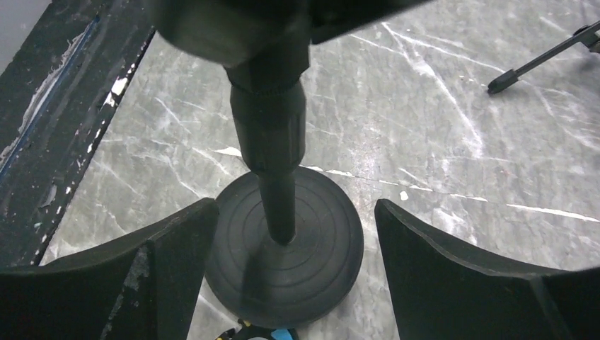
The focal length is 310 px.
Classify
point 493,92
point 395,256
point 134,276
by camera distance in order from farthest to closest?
point 493,92, point 395,256, point 134,276

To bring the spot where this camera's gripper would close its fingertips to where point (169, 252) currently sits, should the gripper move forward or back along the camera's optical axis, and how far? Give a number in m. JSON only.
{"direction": "back", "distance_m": 0.048}

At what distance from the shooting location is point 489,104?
258 millimetres

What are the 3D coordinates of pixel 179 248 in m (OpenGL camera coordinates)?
(-0.045, -0.029, -0.109)

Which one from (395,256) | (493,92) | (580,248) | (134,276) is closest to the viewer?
(134,276)

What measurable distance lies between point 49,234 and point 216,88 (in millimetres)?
173

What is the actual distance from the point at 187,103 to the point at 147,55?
7.4cm

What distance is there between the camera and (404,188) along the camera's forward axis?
0.234 metres

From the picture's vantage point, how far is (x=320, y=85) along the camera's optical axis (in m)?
0.271

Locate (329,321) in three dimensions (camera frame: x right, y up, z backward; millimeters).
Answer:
(16, -101, -203)

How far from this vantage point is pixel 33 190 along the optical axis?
24.3cm

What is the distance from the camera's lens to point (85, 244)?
0.228 m

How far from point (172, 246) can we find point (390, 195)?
169 mm

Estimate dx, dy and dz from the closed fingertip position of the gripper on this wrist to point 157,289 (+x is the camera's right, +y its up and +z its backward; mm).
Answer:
(-40, -19, 55)

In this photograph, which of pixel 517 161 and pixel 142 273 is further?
pixel 517 161

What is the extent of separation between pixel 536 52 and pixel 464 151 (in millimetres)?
129

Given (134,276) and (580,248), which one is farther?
(580,248)

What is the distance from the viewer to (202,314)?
208 mm

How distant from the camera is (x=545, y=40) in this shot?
0.280 m

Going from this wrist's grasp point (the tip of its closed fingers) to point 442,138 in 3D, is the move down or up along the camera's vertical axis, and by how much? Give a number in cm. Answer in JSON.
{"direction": "up", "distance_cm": 4.3}

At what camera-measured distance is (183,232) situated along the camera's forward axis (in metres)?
0.113

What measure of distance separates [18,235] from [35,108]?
11.3 centimetres

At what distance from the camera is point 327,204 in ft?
0.717

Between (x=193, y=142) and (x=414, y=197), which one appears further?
(x=193, y=142)

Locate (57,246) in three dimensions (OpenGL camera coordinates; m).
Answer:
(-0.186, -0.059, -0.228)

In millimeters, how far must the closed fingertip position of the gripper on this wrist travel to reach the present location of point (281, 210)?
14

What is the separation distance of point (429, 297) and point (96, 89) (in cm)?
31.5
